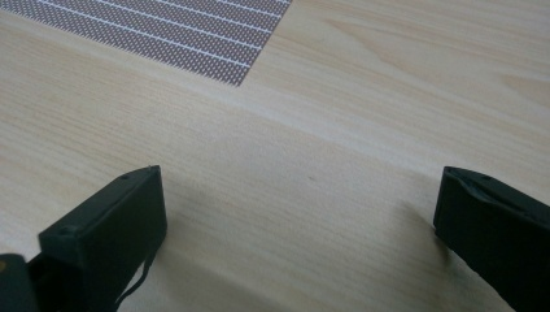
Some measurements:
**Question:** Who is nearer to the camera, point x=470, y=278 or point x=435, y=22? Reply in plain English.
**Answer:** Of point x=470, y=278 and point x=435, y=22, the one in front from the camera's view is point x=470, y=278.

**Question:** How far off is point x=478, y=83 from whoever took this picture? Reply in plain English.
**Answer:** From the viewpoint of this photo, point x=478, y=83 is 12.9 centimetres away.

**Question:** From point x=435, y=22, how far is point x=470, y=278? Reply in plain English.
**Answer:** Straight-line distance, point x=435, y=22 to point x=470, y=278: 12.6 centimetres.

**Question:** Which has the lower depth value, point x=465, y=44 or point x=257, y=286? Reply in plain English.
**Answer:** Point x=465, y=44 and point x=257, y=286 differ in depth, and the closer of them is point x=257, y=286.

